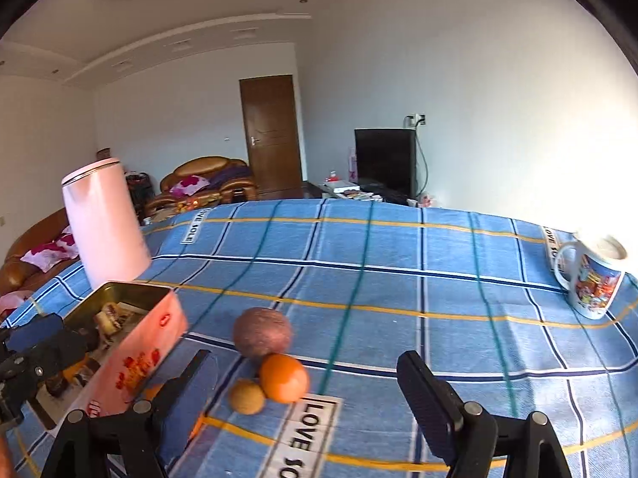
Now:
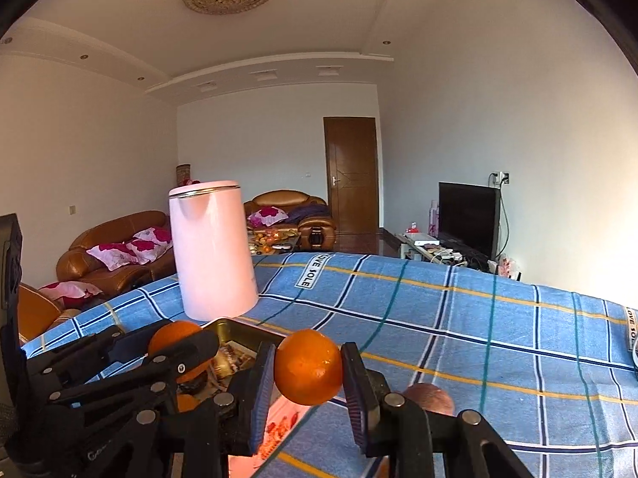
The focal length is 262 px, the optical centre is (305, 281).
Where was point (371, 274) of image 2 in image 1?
[245, 218]
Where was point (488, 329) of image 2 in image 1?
[362, 254]
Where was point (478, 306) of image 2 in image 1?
[352, 233]
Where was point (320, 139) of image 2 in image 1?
[237, 102]
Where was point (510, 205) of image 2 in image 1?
[427, 145]
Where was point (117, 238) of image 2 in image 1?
[47, 238]
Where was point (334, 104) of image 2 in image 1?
[250, 66]
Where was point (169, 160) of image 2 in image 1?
[89, 147]
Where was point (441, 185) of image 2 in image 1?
[357, 132]
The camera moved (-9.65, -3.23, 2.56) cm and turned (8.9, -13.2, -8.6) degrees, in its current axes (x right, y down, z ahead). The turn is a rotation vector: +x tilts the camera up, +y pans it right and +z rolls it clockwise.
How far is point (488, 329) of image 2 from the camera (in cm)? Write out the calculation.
Match in image 1: (362, 254)
Lens distortion: too large to triangulate
Estimated depth ≈ 28.9 cm
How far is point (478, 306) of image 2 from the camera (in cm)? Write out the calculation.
Match in image 1: (352, 233)
Lens distortion: too large to triangulate
Estimated depth ≈ 31.8 cm
